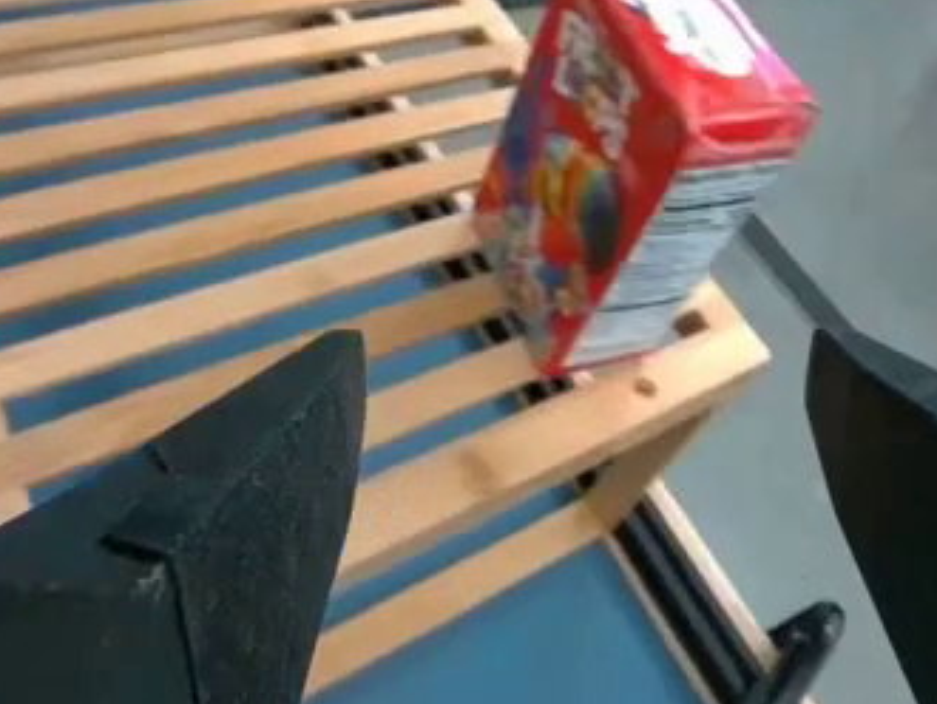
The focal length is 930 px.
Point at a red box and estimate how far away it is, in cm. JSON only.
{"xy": [628, 157], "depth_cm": 24.4}
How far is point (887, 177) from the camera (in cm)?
210.1
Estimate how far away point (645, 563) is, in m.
0.45
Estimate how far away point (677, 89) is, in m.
0.22
